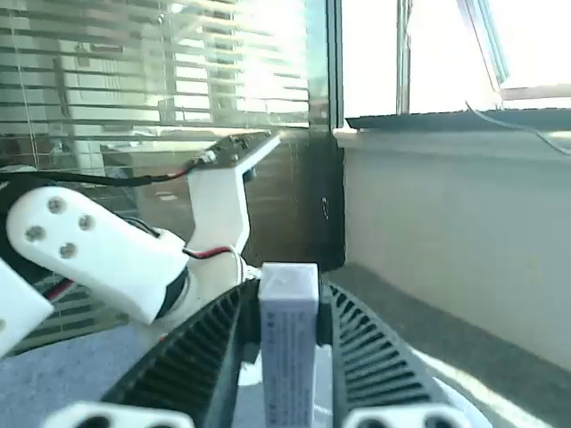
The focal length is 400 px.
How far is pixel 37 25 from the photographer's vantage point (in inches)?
21.76

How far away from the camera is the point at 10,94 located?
55.5 cm

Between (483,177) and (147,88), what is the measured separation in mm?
511

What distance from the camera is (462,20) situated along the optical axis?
85.7 cm

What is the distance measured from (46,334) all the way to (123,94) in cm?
39.4

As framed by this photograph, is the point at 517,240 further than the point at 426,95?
No

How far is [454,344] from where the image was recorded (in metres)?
0.54

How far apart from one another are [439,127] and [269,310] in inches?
19.21

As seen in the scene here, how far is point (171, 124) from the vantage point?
2.163ft

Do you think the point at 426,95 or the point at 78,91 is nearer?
the point at 78,91

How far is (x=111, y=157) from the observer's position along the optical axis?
0.63 metres

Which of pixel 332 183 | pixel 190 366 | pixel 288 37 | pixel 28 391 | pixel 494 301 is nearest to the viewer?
pixel 190 366

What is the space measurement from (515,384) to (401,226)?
0.961 feet

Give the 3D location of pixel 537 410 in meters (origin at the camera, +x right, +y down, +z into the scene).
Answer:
(0.249, 0.202, 0.413)

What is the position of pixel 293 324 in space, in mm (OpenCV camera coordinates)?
(-1, 33, 120)

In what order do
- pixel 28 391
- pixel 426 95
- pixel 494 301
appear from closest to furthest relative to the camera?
pixel 28 391, pixel 494 301, pixel 426 95

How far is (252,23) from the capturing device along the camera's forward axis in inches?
26.90

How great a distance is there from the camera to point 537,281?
1.629ft

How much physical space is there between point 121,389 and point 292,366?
0.191 ft

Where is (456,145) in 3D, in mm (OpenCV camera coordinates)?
(210, -90, 528)

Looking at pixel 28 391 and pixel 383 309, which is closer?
pixel 28 391

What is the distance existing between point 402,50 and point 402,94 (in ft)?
0.28

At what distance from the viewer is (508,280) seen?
529 mm
